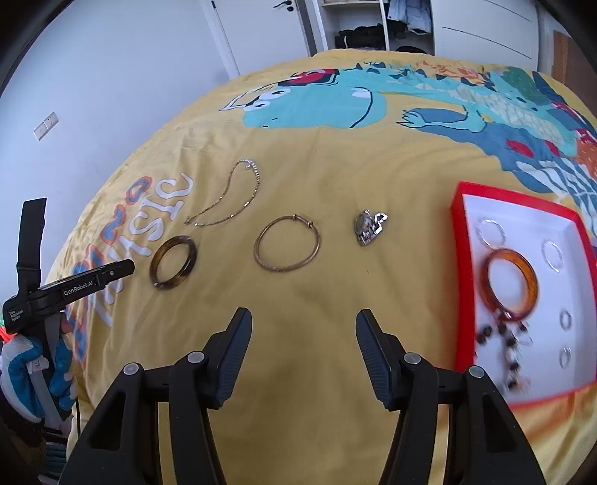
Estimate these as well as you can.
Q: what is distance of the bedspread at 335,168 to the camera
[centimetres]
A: 27.9 centimetres.
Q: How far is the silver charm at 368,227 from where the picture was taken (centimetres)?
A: 22.3 centimetres.
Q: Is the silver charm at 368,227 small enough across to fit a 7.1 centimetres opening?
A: Yes.
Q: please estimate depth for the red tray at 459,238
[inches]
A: 7.1 inches.
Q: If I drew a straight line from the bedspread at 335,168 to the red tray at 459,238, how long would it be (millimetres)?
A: 173 millimetres.
